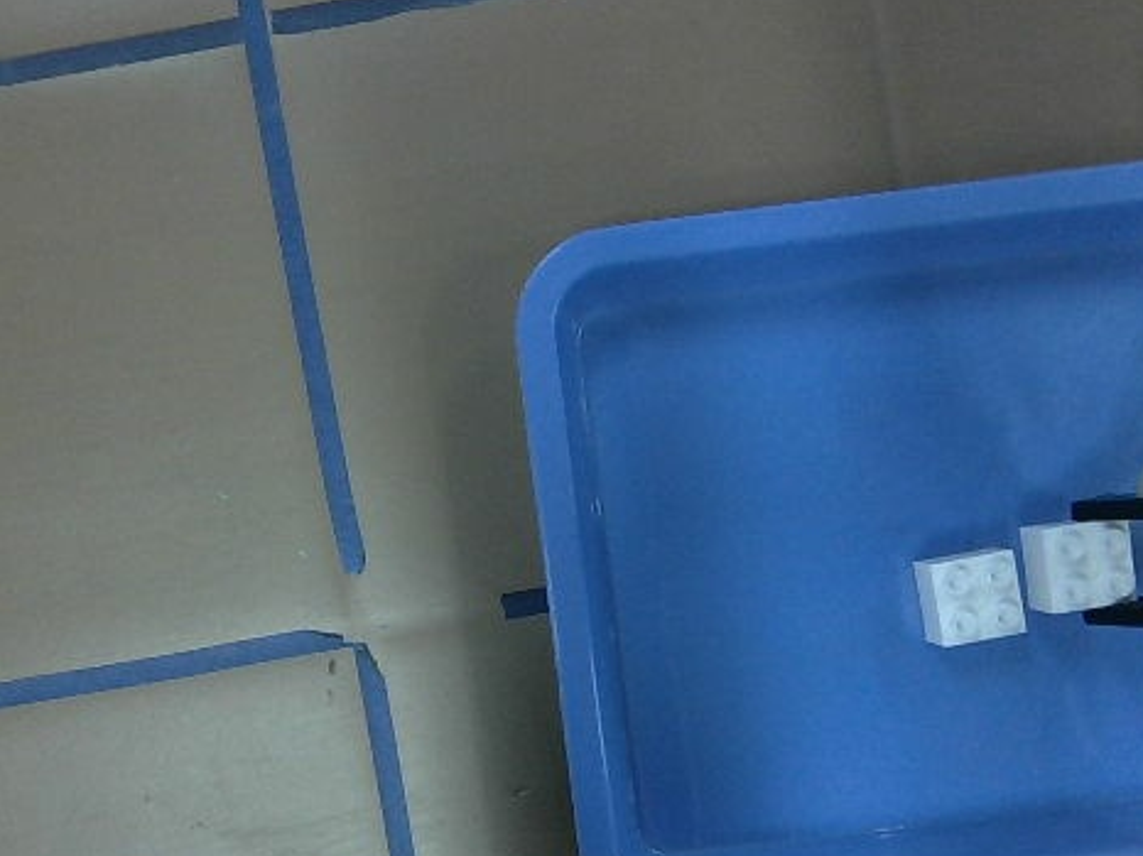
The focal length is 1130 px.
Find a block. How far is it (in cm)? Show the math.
Position in the image: (967, 594)
Edges: (920, 606), (1019, 588)
Size in pixels = sqrt((1019 - 920)**2 + (606 - 588)**2) = 101 px
Physical size ~ 3.7 cm
Depth = focal length * physical size / size in pixels = 1130 * 3.7 / 101 = 41.4 cm
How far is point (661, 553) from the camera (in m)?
0.448
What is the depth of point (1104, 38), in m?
0.441
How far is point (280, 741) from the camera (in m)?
0.452
